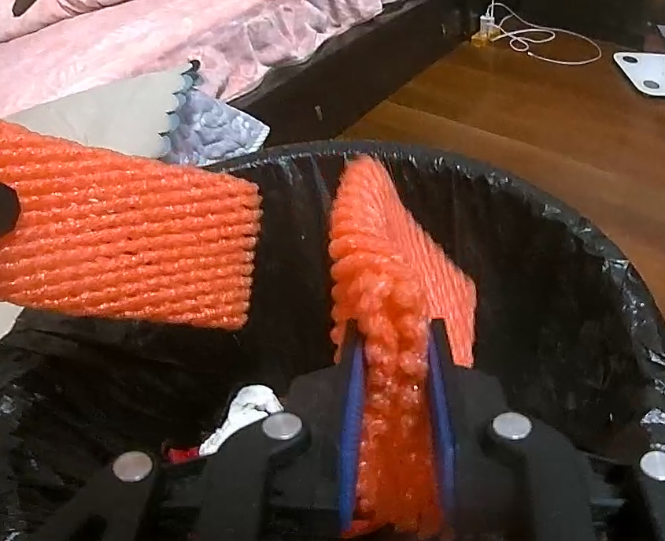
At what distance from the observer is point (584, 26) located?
141.0cm

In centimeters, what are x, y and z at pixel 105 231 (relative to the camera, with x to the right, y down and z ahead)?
(-8.6, -1.2, 16.8)

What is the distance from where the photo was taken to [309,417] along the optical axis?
3.33 inches

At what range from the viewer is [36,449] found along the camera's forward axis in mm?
203

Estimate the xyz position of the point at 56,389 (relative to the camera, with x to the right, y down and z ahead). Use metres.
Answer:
(-0.158, 0.070, 0.237)

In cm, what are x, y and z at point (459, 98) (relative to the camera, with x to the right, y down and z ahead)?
(35.7, -48.7, 127.2)

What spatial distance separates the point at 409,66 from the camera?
1325 mm

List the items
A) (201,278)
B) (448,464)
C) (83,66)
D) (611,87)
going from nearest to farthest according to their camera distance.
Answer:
(448,464), (201,278), (83,66), (611,87)

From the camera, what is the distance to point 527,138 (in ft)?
3.633

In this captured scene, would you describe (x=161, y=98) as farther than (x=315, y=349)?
Yes

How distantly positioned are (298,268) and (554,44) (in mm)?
1542

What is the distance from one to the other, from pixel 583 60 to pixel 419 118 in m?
0.654

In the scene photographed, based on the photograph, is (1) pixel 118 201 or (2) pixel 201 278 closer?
(1) pixel 118 201

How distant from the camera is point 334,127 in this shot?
119.7 centimetres

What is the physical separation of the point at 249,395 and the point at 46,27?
4.384 feet

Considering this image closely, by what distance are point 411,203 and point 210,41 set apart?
743mm

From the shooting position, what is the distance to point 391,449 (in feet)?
0.334

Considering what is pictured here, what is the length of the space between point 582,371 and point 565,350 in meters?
0.020

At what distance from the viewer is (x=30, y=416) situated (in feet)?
0.688

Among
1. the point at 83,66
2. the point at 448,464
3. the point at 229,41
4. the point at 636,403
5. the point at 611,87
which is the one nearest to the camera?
the point at 448,464

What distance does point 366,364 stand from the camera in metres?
0.105

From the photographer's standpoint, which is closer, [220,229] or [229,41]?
[220,229]

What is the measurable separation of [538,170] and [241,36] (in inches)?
28.61
